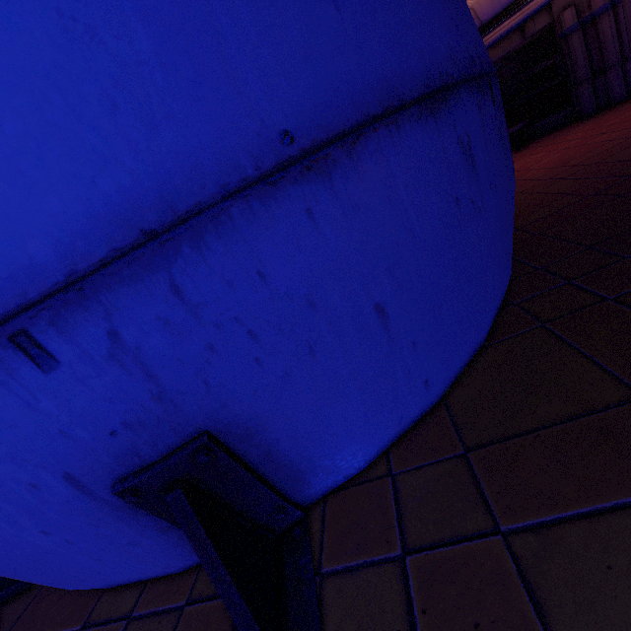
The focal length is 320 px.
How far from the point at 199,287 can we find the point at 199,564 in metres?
1.90

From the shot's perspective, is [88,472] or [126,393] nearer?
[126,393]

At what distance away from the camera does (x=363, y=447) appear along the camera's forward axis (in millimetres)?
1841

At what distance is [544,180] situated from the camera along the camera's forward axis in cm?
545

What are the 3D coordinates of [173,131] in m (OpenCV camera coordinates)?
(-0.49, -0.63, 1.08)

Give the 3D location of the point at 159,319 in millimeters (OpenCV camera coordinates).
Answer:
(-589, 17, 1188)

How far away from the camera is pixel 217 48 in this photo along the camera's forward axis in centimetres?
112

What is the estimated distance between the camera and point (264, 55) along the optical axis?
1.18 meters

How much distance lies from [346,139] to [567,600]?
6.17ft

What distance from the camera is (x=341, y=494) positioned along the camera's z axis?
76.1 inches

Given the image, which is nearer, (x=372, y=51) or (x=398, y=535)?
(x=372, y=51)

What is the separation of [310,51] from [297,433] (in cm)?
166

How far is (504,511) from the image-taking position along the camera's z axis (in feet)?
4.65

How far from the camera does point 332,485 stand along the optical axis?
1954mm

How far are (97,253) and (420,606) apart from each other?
1826 mm

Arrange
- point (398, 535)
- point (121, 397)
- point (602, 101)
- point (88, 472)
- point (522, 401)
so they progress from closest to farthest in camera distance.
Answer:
point (121, 397) < point (88, 472) < point (398, 535) < point (522, 401) < point (602, 101)

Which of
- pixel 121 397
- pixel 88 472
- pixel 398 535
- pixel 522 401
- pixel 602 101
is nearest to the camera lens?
pixel 121 397

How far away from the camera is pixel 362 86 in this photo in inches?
52.3

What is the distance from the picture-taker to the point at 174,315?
3.93 ft

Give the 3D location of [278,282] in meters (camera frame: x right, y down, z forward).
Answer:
(-0.15, -0.13, 1.29)

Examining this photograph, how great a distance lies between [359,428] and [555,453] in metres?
0.95

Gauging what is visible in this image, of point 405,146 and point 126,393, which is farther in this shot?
point 405,146

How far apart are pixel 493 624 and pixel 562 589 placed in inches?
10.8
